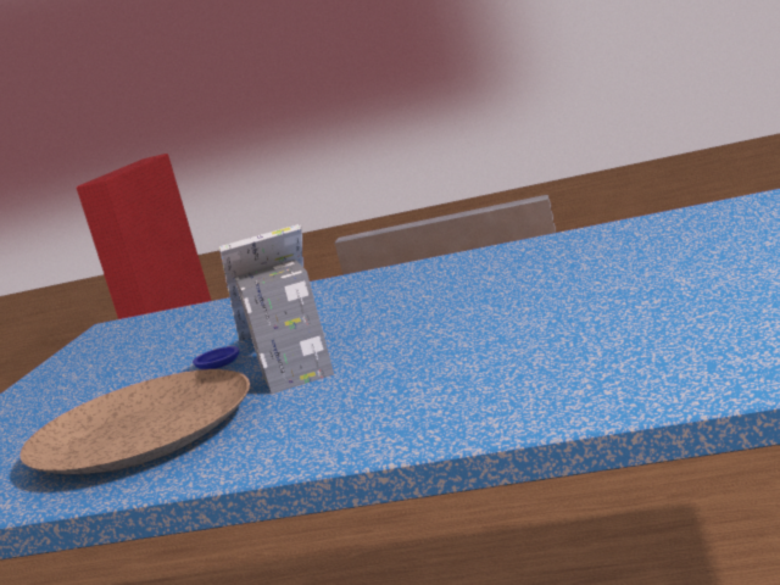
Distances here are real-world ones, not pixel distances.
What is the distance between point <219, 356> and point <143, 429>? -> 0.194 metres.
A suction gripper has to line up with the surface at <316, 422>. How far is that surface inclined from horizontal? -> 0 deg.
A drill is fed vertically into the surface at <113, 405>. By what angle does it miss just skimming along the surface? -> 60 deg.
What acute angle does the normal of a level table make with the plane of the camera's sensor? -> 14 deg.
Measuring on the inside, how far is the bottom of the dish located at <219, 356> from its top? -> 0.008 metres.
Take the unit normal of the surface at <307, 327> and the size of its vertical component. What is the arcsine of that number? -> 0 deg.
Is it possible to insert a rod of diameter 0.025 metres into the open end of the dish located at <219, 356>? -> Yes.
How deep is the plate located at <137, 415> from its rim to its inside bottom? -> 0.019 metres.
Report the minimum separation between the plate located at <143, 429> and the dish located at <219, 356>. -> 0.054 metres.
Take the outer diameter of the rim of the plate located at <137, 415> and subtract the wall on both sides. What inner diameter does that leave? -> 0.210 metres.
